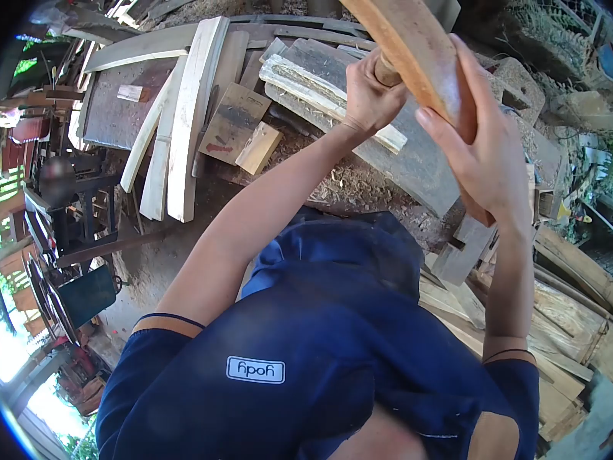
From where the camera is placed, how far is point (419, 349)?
0.473 feet

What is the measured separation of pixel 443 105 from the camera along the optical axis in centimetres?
14.2

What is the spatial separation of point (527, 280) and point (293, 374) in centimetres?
24.7

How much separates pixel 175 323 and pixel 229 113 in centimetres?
51.3

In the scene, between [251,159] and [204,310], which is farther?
[251,159]

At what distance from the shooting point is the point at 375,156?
41.5 centimetres

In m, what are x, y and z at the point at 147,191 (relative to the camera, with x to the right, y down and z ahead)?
(-0.547, -0.130, 0.666)

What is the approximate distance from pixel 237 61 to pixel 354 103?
45.9 cm

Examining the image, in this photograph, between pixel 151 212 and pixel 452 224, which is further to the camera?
pixel 151 212

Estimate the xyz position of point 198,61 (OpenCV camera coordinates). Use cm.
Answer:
(-29.5, -44.4, 45.9)

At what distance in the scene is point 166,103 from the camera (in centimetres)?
54.1

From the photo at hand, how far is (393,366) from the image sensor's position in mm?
135

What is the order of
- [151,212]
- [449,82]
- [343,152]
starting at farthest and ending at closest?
[151,212] → [343,152] → [449,82]

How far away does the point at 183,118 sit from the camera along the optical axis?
0.530 metres

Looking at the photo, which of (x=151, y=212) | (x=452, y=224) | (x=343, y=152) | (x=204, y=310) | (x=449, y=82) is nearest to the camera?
(x=449, y=82)

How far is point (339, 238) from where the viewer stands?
34.6 centimetres

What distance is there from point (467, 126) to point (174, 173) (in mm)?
704

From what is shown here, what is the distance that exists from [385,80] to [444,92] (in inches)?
3.00

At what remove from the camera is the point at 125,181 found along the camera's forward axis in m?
0.676

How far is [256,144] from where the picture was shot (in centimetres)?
54.7

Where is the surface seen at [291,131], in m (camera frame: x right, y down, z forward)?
(-0.040, -0.247, 0.557)

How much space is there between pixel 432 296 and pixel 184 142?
121.3 centimetres

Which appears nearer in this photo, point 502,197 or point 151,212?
point 502,197
